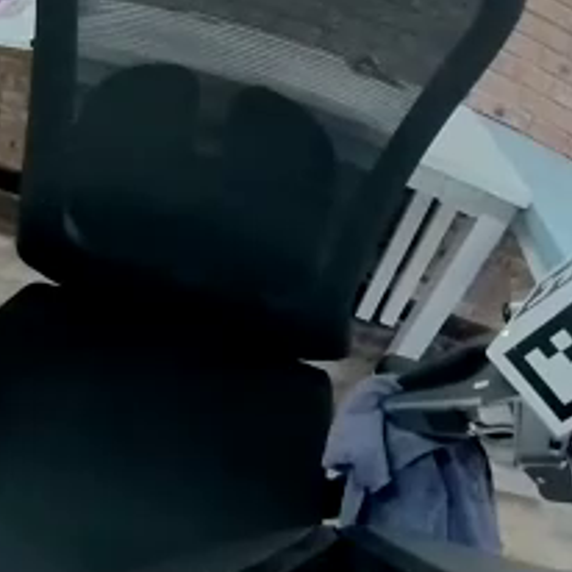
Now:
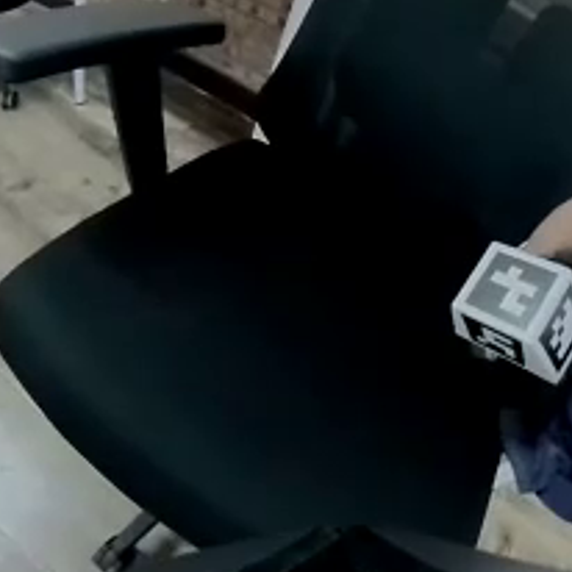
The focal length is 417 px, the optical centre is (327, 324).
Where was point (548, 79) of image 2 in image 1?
[263, 163]
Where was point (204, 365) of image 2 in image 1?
[17, 552]
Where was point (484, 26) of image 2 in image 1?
[186, 131]
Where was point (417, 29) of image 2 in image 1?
[128, 152]
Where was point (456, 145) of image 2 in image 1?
[204, 249]
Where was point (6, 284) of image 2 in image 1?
out of view
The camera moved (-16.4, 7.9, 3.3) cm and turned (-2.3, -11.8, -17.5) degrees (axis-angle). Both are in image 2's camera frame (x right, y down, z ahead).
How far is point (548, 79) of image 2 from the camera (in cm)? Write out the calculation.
Match in image 1: (263, 163)
Lens distortion: too large to triangulate
Depth by eye ≈ 38.4 cm
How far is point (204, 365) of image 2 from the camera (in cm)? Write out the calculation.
Match in image 1: (17, 552)
Lens distortion: too large to triangulate
Depth by eye ≈ 33.8 cm
